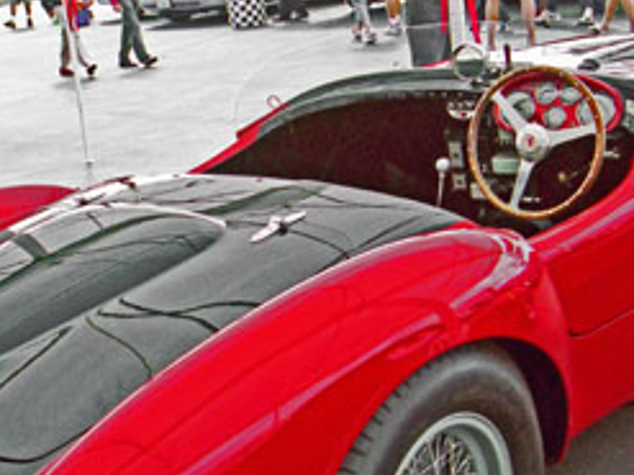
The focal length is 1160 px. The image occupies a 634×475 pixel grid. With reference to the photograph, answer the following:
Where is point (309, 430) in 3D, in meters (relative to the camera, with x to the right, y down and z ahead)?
(-0.01, 0.33, 1.97)

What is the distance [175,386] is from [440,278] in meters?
0.61

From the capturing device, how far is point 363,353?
208 cm

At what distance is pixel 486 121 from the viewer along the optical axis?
3.26 m

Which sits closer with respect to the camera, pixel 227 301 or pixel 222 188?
pixel 227 301

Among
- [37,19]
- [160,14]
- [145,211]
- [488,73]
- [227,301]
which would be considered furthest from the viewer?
[37,19]

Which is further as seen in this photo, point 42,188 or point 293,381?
point 42,188

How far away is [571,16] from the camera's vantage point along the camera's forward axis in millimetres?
14084

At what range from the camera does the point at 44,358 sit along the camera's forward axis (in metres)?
2.28

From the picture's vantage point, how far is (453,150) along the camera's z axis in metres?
3.38

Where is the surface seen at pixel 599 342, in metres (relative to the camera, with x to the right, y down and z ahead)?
(0.68, 0.26, 2.85)

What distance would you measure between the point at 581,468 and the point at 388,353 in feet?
4.66

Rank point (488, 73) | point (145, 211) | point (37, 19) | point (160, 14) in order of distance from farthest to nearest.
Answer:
point (37, 19) → point (160, 14) → point (488, 73) → point (145, 211)

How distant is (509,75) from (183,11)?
48.4 ft

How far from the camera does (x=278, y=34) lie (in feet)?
49.7

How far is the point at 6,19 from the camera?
74.5ft

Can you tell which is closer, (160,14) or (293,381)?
(293,381)

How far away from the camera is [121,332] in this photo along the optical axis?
231 cm

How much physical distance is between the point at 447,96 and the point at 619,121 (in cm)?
49

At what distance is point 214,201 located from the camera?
2.91 meters

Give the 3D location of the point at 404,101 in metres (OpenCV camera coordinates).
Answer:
(0.25, -0.39, 3.44)

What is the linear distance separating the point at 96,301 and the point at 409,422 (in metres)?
0.75

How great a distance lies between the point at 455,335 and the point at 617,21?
11809 mm
